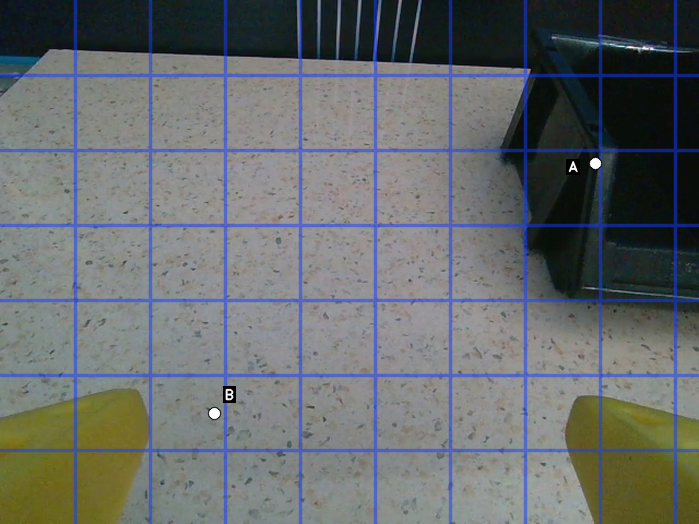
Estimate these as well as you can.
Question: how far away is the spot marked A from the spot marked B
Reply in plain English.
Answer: The vector from the spot marked B to the spot marked A has a length of 193 millimeters.

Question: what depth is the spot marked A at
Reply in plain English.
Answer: The spot marked A has a depth from the camera of 183 millimeters.

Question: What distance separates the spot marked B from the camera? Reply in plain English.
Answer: Measured from the camera, the spot marked B is 172 millimeters away.

